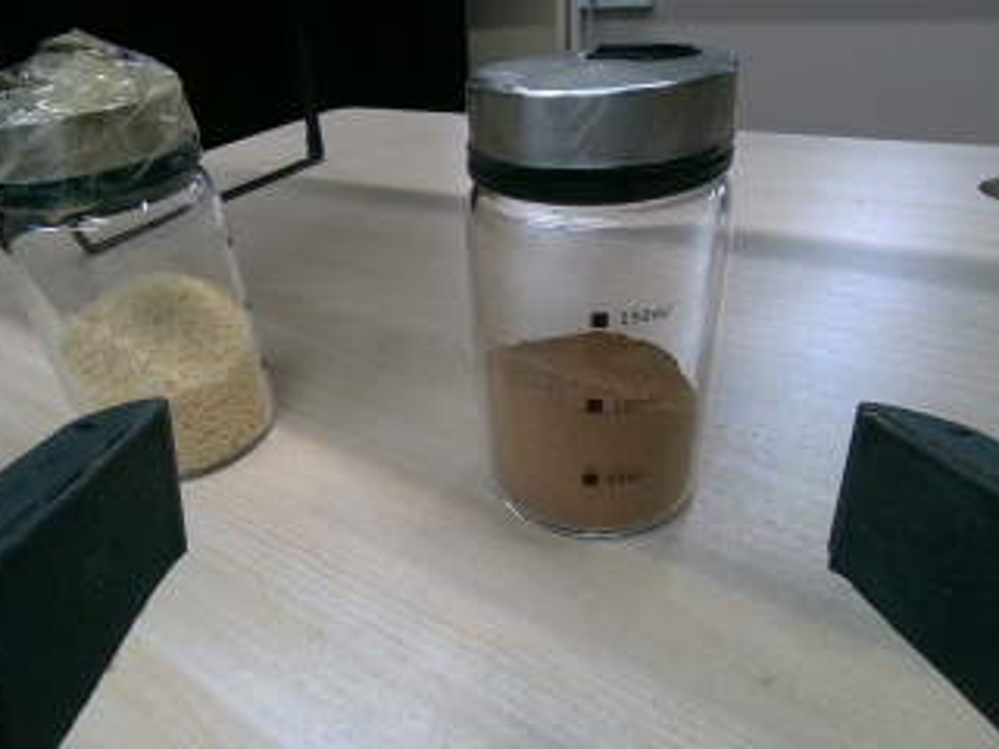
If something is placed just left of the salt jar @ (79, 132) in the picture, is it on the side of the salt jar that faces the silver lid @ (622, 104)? no
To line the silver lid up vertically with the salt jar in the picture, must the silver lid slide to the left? yes
